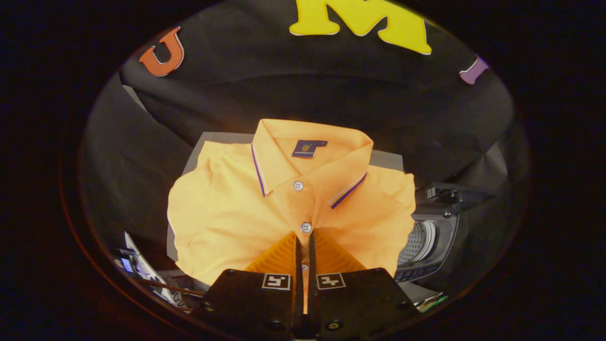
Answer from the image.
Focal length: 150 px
1. More than 35 cm between the camera and the folded orange polo shirt at (227, 208)? Return a boolean.
false
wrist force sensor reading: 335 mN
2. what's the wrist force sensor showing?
335 mN
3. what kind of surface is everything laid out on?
black cloth-like surface
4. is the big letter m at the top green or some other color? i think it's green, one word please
yellow
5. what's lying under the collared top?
a flat grey board or sheet
6. Are the camera and the surface at (271, 260) separated by more than 4.6 cm? Return a boolean.
true
7. From where this photo was taken, how far away is the surface at (234, 201)? Answer in a sentence.
Measured from the camera, the surface at (234, 201) is 16.8 cm away.
